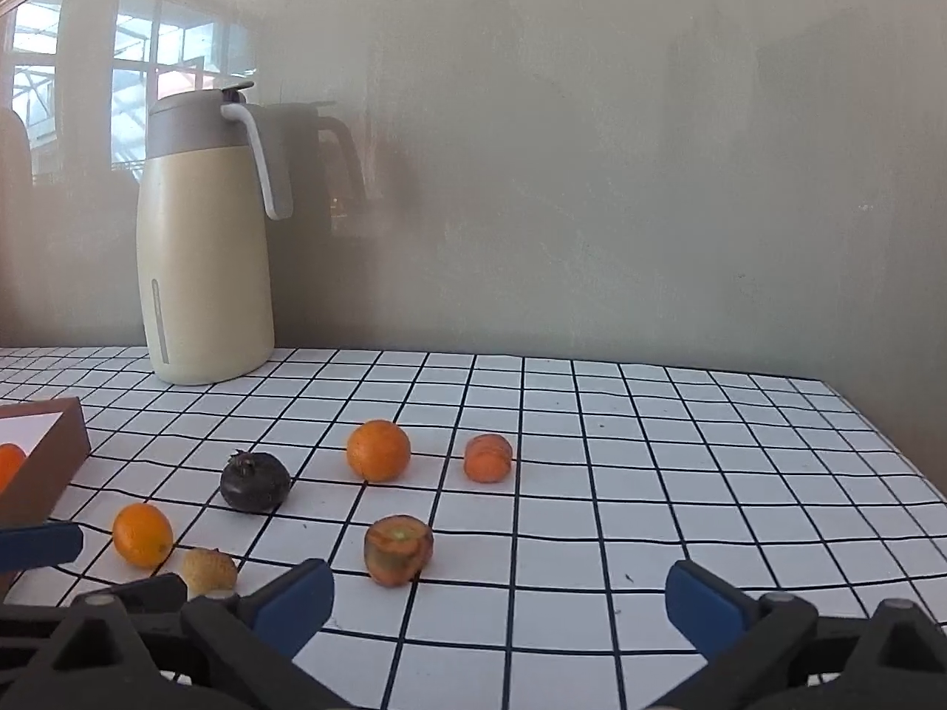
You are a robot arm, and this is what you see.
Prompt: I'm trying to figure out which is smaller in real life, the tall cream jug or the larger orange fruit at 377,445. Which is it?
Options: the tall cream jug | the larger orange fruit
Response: the larger orange fruit

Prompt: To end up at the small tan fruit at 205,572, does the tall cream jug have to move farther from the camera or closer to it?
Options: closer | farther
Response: closer

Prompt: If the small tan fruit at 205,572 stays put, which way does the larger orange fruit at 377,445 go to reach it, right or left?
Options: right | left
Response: left

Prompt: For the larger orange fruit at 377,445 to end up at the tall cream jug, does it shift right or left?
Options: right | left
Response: left

